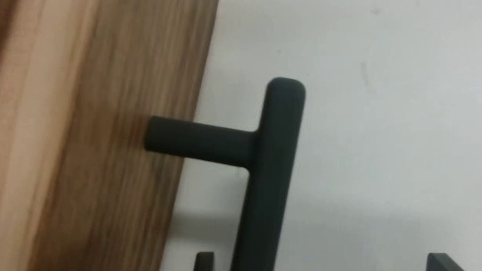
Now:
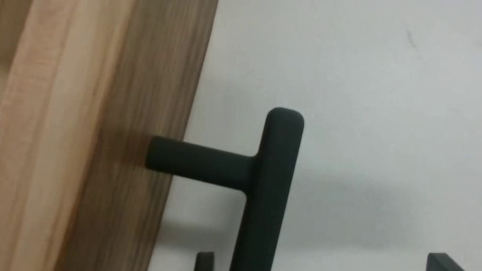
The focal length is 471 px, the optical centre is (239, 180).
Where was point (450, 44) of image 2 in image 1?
out of view
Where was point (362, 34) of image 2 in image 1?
out of view
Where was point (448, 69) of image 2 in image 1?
out of view
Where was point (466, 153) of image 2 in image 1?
out of view
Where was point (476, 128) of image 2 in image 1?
out of view
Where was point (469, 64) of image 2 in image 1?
out of view
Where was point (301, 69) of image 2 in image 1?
out of view
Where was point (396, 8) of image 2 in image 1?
out of view
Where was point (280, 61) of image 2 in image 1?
out of view
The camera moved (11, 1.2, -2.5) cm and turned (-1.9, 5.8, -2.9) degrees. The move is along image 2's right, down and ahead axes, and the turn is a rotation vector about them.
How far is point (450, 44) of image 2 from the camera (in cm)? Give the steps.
Match in image 1: out of view, so can't triangulate
Depth by eye ~ 26.1 cm
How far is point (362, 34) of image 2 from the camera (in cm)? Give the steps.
Match in image 1: out of view, so can't triangulate
Depth by eye ~ 26.5 cm
